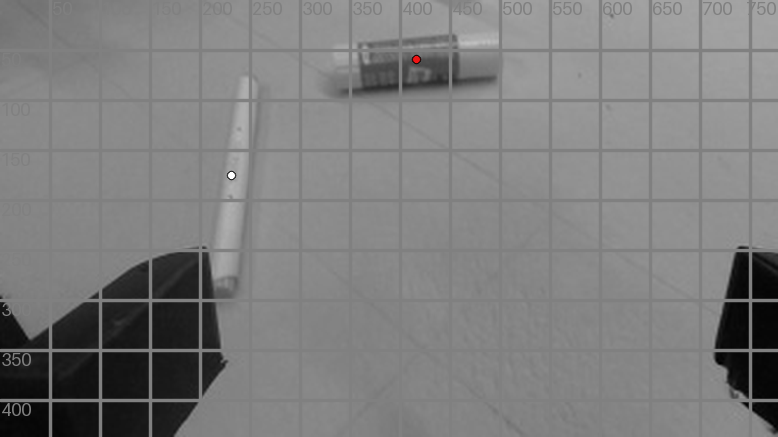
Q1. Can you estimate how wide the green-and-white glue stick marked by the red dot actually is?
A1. Looks like 1.0 inches.

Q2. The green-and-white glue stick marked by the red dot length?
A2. around 3.9 inches

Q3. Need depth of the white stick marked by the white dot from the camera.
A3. About 9.7 inches from the camera.

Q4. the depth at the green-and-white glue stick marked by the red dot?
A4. About 11.1 inches.

